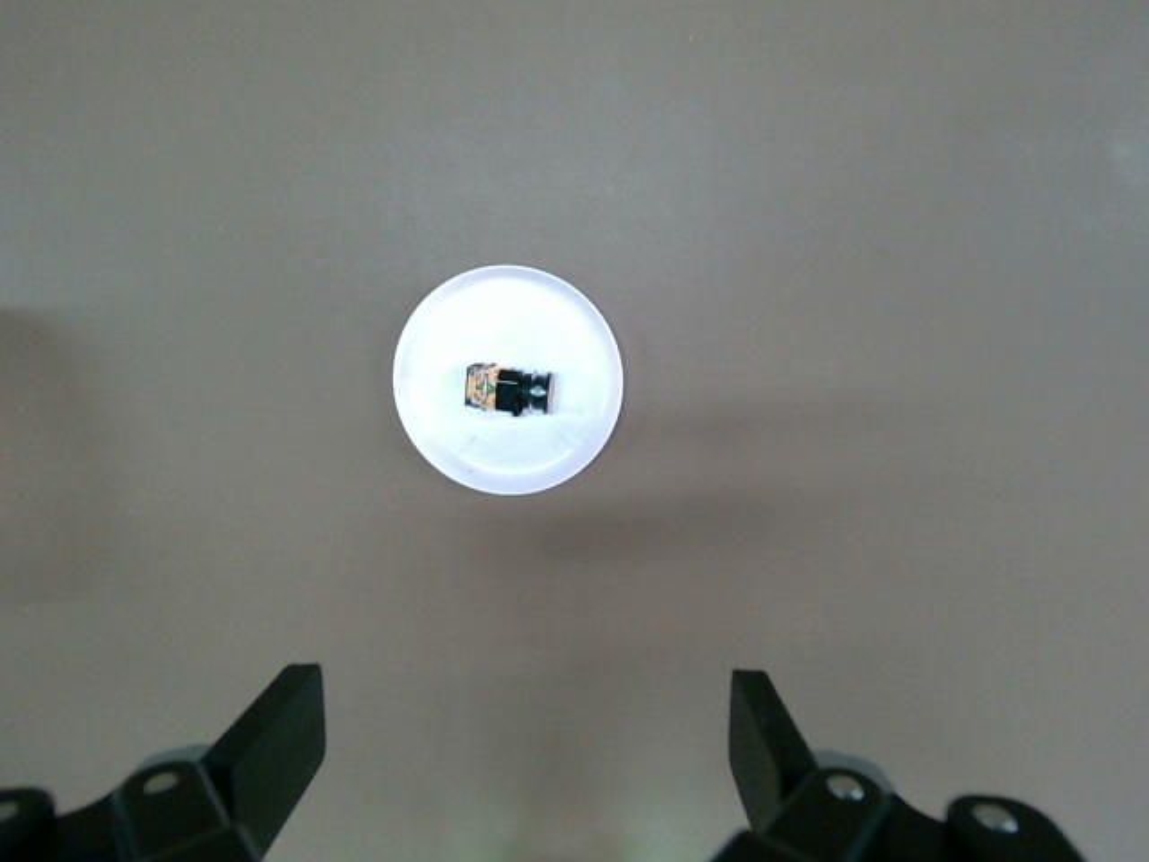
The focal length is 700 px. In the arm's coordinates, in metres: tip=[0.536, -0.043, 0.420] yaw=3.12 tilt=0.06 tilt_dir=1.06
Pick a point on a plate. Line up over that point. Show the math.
Plate: pixel (521, 318)
Going straight down, the gripper lands at: (574, 420)
Error right in the image ≈ -0.042 m
Error up in the image ≈ 0.084 m
Image right, in the arm's axes = (cos(yaw), sin(yaw)) = (cos(3.12), sin(3.12)) = (-1.000, 0.022)
Image up, in the arm's axes = (-sin(yaw), cos(yaw)) = (-0.022, -1.000)
Move = error right × image right + error up × image up = -0.042 × (-1.000, 0.022) + 0.084 × (-0.022, -1.000) = (0.040, -0.085) m
Goal = tip + move = (0.536, -0.043) + (0.040, -0.085) = (0.576, -0.128) m
Distance to move = √(0.040² + (-0.085)²) = 0.094 m
Lined up before the move (within 0.02 m)? 0.094 ≥ 0.02, so no
